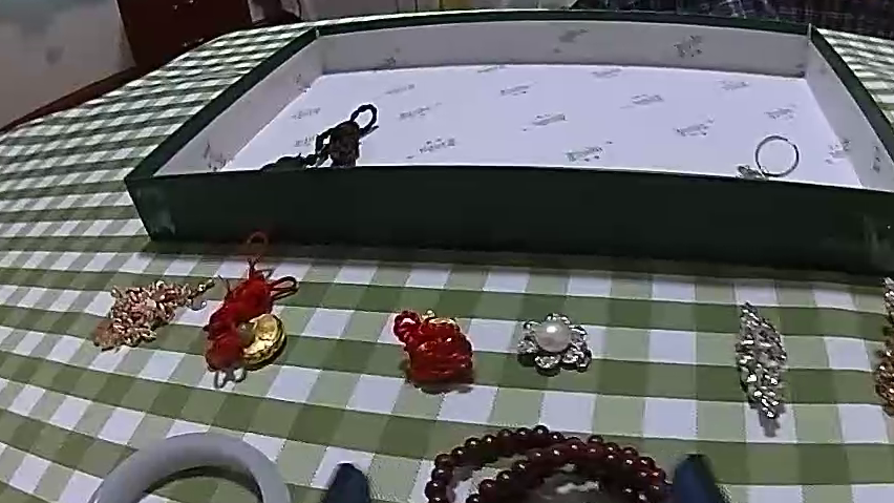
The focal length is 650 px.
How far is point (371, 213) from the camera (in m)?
0.233
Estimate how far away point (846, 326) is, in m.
0.194
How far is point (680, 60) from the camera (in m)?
0.366
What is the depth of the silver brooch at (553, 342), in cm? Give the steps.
Actual size ≈ 2.1 cm
Edge pixels: (519, 347), (586, 339)
Size in pixels = √((586 - 519)² + (347 - 339)²) = 67 px
Distance from the camera = focal length × actual size / size in pixels = 650 × 2.1 / 67 = 20.4 cm
